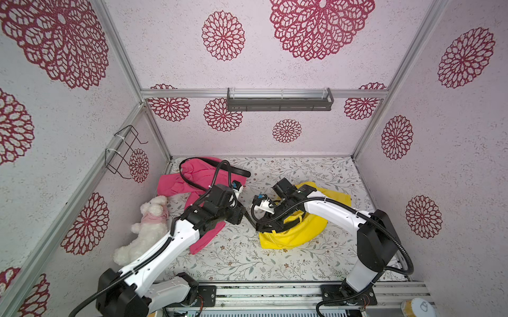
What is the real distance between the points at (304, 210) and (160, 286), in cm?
47.3
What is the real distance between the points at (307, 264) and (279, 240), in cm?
17.2
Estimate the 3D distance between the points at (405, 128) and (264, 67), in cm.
68.4
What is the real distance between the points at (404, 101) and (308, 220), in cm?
68.4
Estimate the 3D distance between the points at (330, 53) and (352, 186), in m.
0.673
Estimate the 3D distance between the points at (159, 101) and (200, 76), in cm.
25.9
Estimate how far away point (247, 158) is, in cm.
123.5
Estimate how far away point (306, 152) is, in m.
1.264
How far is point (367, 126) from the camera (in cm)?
110.2
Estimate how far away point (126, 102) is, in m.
0.878
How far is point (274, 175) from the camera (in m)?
1.142
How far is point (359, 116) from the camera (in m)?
1.068
